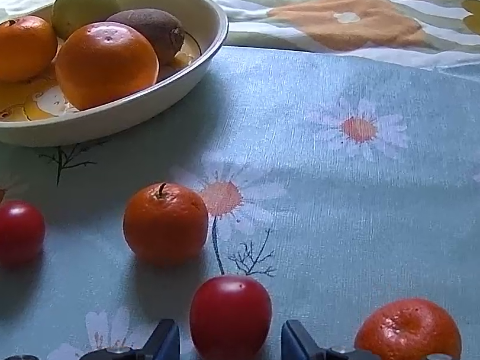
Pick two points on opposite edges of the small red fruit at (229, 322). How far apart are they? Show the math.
Real span ≈ 2.7 cm
Edge pixels: (189, 322), (271, 322)
Span in pixels = 271 − 189 = 82 px
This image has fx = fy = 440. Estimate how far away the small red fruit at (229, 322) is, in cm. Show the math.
Distance from the camera = focal length × real span ÷ span in pixels = 440 × 2.7 ÷ 82 = 14.5 cm
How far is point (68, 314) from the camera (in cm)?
18.3
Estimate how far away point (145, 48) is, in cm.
23.7
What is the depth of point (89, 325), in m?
0.179
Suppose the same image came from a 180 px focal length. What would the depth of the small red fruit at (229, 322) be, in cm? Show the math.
Distance from the camera = focal length × real span ÷ span in pixels = 180 × 2.7 ÷ 82 = 5.9 cm
